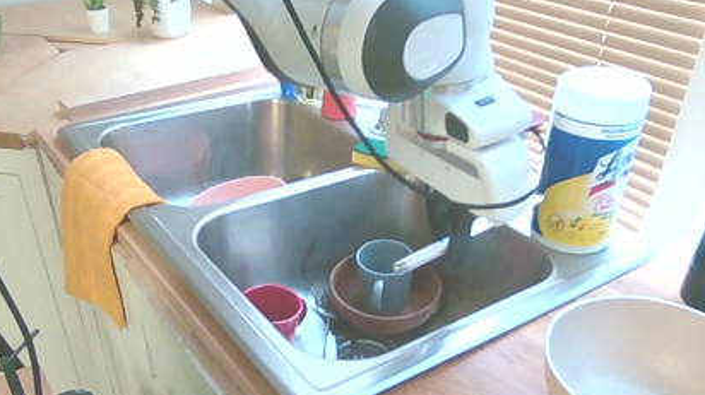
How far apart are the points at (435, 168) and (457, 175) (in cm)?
3.7
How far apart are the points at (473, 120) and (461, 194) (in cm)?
9.6
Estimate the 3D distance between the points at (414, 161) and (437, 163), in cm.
4.3
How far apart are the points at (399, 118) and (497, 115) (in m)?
0.151
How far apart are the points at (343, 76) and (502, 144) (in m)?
0.152
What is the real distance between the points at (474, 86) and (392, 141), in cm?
16.0
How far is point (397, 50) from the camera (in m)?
0.498
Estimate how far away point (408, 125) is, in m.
0.695
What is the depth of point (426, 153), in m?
0.682
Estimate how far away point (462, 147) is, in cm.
60.4
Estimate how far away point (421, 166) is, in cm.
70.1
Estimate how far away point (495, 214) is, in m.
0.616
